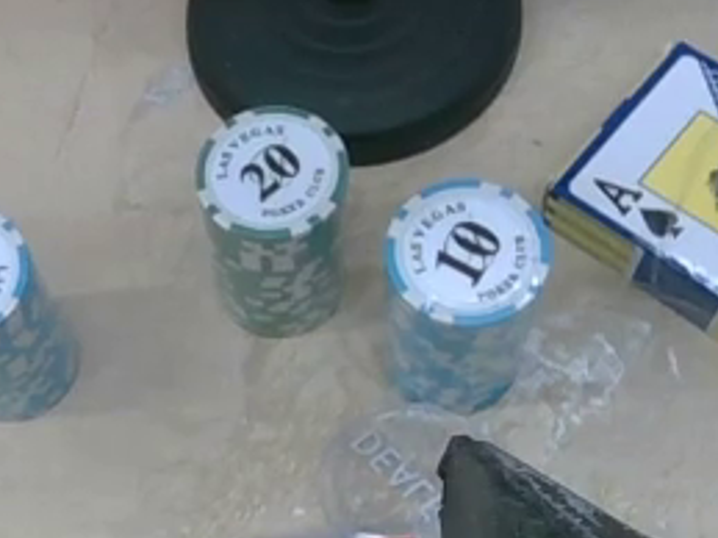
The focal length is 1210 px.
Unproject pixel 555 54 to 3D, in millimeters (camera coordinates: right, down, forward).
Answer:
(61, -69, 409)

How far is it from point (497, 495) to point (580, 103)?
0.942 ft

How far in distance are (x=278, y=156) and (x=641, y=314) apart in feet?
0.402

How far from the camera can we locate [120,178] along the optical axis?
391mm

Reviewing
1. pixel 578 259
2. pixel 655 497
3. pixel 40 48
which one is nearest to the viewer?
pixel 655 497

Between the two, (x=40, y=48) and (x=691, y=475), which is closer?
(x=691, y=475)

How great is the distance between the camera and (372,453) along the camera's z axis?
349 millimetres

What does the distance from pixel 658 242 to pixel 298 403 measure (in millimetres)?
111

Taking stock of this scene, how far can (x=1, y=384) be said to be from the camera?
32.8 cm

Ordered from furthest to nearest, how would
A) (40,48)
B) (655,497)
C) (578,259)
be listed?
(40,48) > (578,259) > (655,497)

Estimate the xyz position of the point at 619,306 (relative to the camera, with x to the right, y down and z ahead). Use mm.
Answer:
(74, 11, 371)

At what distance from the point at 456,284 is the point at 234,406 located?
0.090 meters

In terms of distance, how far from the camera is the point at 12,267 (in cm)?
30.4

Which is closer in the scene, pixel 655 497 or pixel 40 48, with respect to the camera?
pixel 655 497

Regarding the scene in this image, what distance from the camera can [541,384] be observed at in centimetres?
36.0

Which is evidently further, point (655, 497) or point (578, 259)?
point (578, 259)

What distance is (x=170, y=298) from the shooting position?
1.224 feet

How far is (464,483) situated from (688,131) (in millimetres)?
252

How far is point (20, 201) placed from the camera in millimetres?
388

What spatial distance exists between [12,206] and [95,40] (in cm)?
6.9

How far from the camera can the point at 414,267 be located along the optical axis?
304 millimetres

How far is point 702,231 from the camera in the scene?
357 mm

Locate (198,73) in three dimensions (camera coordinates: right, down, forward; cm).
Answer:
(-5.5, -6.5, 40.1)
